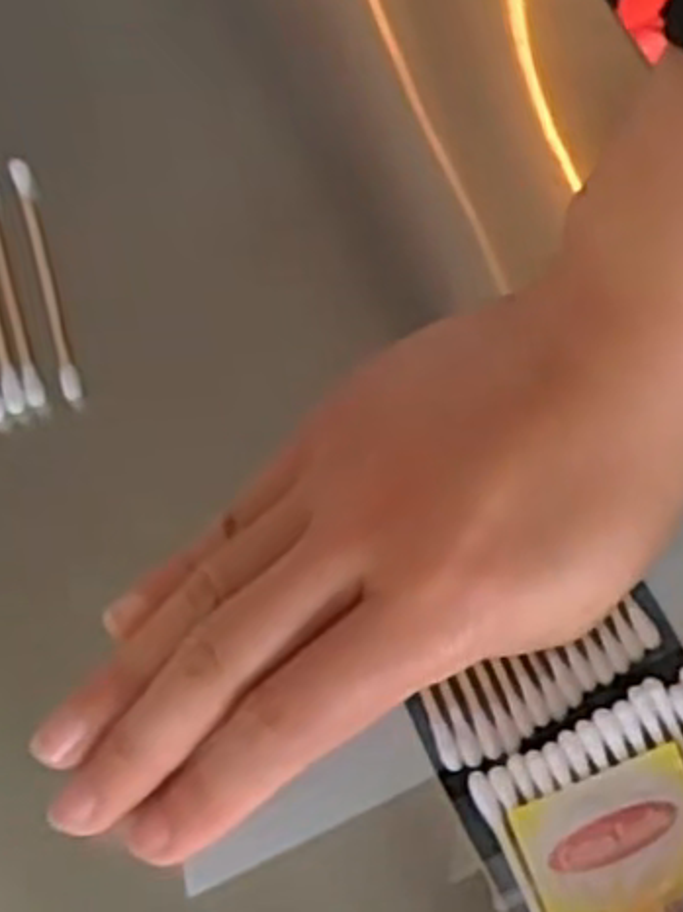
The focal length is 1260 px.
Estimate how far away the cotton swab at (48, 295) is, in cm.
32.0
